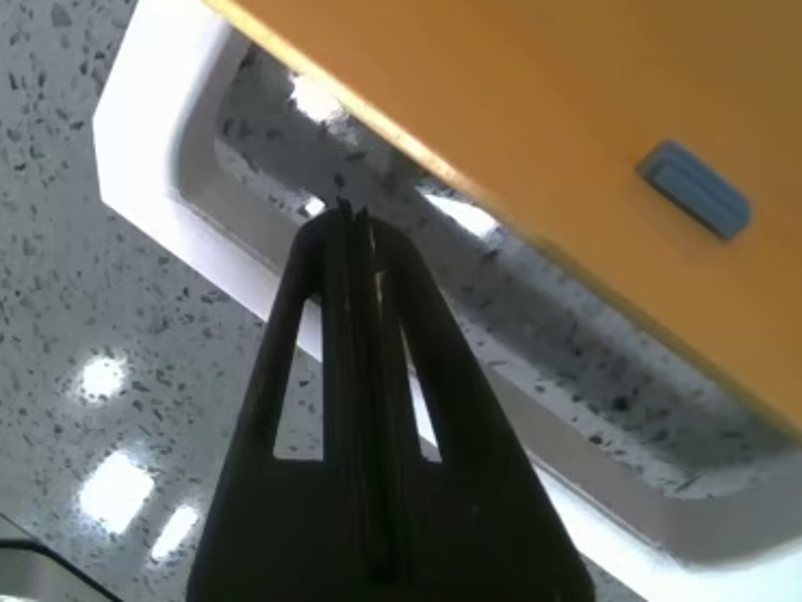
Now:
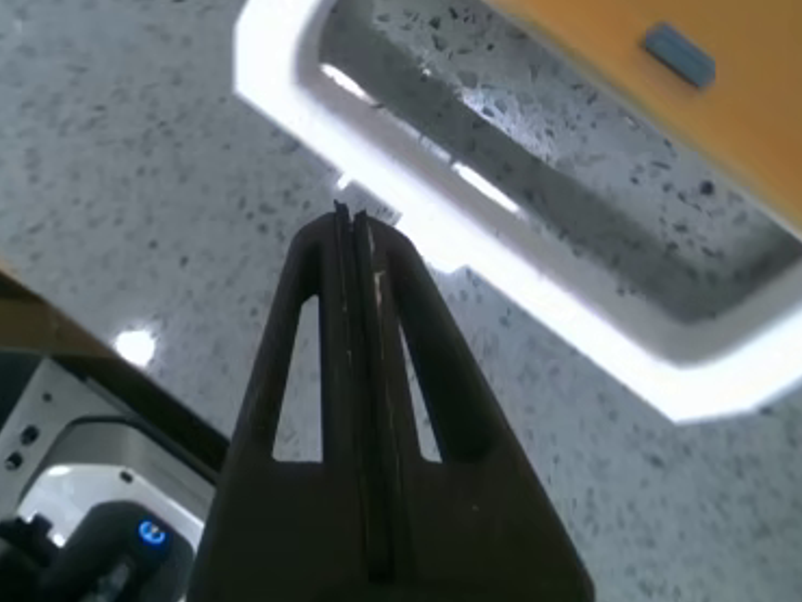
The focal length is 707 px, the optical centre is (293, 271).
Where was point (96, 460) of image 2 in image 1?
[4, 590]
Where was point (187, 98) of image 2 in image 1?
[42, 268]
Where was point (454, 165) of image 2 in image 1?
hidden
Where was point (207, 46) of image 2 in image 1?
[57, 216]
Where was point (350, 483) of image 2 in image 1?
on the gripper
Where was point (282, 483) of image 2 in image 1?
on the gripper
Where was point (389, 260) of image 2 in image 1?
on the gripper
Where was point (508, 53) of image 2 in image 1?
hidden
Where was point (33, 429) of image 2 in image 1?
out of view
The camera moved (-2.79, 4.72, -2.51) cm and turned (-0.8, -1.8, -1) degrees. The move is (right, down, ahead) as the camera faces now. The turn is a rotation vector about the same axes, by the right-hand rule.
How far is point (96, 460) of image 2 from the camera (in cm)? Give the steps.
Match in image 1: (4, 590)
Lens distortion: small
With the camera's turn undone = (4, 590) rotated by (0.8, 1.8, 1) degrees = (26, 570)
Disparity in y = 570 - 460 = 110 px
Pixels from centre = 570 - 271 = 299 px
Depth = (focal length · move down - pixels from centre · move ahead) / disparity = (707 · 4.72 - 299 · (-2.51)) / 110 = (3337.04 - (-750.49)) / 110 = 4087.53 / 110 = 37.2 cm
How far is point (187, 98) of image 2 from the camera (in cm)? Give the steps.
Match in image 1: (42, 268)
Lens distortion: small
With the camera's turn undone = (42, 268) rotated by (0.8, 1.8, 1) degrees = (67, 254)
Disparity in y = 254 - 98 = 156 px
Pixels from centre = 254 - 271 = -17 px
Depth = (focal length · move down - pixels from centre · move ahead) / disparity = (707 · 4.72 - (-17) · (-2.51)) / 156 = (3337.04 - 42.67) / 156 = 3294.37 / 156 = 21.1 cm
